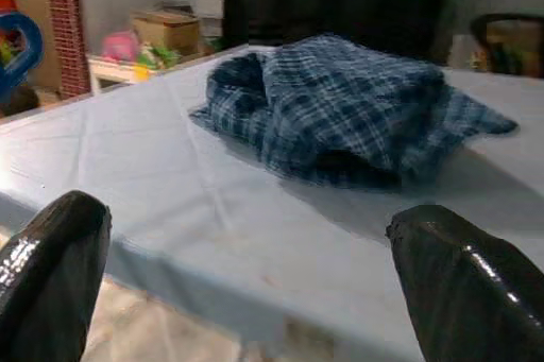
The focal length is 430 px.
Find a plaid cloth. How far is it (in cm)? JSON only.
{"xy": [336, 111], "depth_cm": 32.7}
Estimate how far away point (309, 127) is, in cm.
33.2
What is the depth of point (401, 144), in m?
0.32
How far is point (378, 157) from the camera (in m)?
0.32
